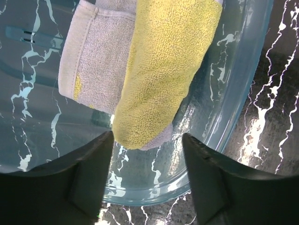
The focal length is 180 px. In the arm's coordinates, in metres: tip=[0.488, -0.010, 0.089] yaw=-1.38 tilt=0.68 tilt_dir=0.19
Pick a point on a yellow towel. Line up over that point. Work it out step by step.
Yellow towel: pixel (163, 70)
Where the gripper would land: (147, 137)
Offset right in the image ≈ 0.012 m
Offset up in the image ≈ 0.054 m
Image right, in the arm's axes = (cos(yaw), sin(yaw)) = (cos(-1.38), sin(-1.38)) = (0.190, -0.982)
Image up, in the arm's axes = (-sin(yaw), cos(yaw)) = (0.982, 0.190)
Move = offset right · image right + offset up · image up = 0.012 · (0.190, -0.982) + 0.054 · (0.982, 0.190) = (0.055, -0.002) m
Goal = tip + move = (0.488, -0.010) + (0.055, -0.002) = (0.543, -0.012) m
Distance to move = √(0.055² + (-0.002)²) = 0.055 m
Lined up to begin with (within 0.02 m)? 0.055 ≥ 0.02, so no
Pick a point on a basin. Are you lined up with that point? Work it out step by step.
Basin: pixel (247, 84)
Where the gripper would land: (147, 137)
Offset right in the image ≈ 0.116 m
Offset up in the image ≈ 0.042 m
Image right, in the arm's axes = (cos(yaw), sin(yaw)) = (cos(-1.38), sin(-1.38)) = (0.190, -0.982)
Image up, in the arm's axes = (-sin(yaw), cos(yaw)) = (0.982, 0.190)
Move = offset right · image right + offset up · image up = 0.116 · (0.190, -0.982) + 0.042 · (0.982, 0.190) = (0.063, -0.106) m
Goal = tip + move = (0.488, -0.010) + (0.063, -0.106) = (0.551, -0.116) m
Distance to move = √(0.063² + (-0.106)²) = 0.123 m
Lined up (within 0.02 m)? 0.123 ≥ 0.02, so no
